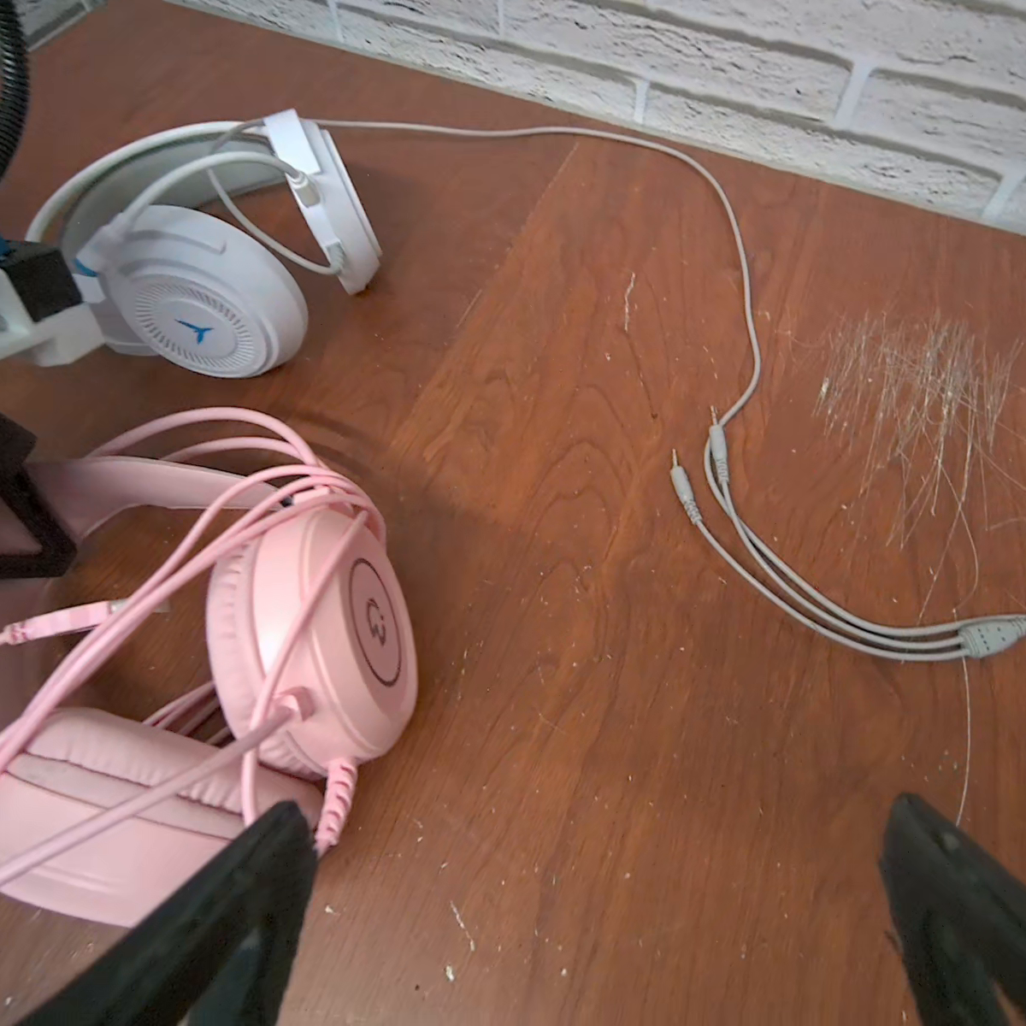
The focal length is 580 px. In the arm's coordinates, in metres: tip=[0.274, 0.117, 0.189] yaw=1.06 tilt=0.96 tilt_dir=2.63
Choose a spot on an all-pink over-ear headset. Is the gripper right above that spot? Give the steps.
All-pink over-ear headset: at (94, 803)
Spot straight below the gripper: (588, 831)
Offset right in the picture ≈ -0.158 m
Offset up in the picture ≈ 0.009 m
Picture right, in the arm's axes = (cos(yaw), sin(yaw)) = (cos(1.06), sin(1.06)) = (0.489, 0.872)
Picture up, in the arm's axes = (-sin(yaw), cos(yaw)) = (-0.872, 0.489)
Move = offset right × picture right + offset up × picture up = -0.158 × (0.489, 0.872) + 0.009 × (-0.872, 0.489) = (-0.085, -0.133) m
Goal = tip + move = (0.274, 0.117) + (-0.085, -0.133) = (0.189, -0.016) m
Distance to move = √((-0.085)² + (-0.133)²) = 0.158 m
Lined up (within 0.02 m)? 0.158 ≥ 0.02, so no
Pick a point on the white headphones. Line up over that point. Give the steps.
White headphones: at (191, 293)
Spot straight below the gripper: (588, 831)
Offset right in the picture ≈ -0.205 m
Offset up in the picture ≈ 0.233 m
Picture right, in the arm's axes = (cos(yaw), sin(yaw)) = (cos(1.06), sin(1.06)) = (0.489, 0.872)
Picture up, in the arm's axes = (-sin(yaw), cos(yaw)) = (-0.872, 0.489)
Move = offset right × picture right + offset up × picture up = -0.205 × (0.489, 0.872) + 0.233 × (-0.872, 0.489) = (-0.303, -0.065) m
Goal = tip + move = (0.274, 0.117) + (-0.303, -0.065) = (-0.029, 0.052) m
Distance to move = √((-0.303)² + (-0.065)²) = 0.310 m
Lined up before moving (within 0.02 m)? 0.310 ≥ 0.02, so no
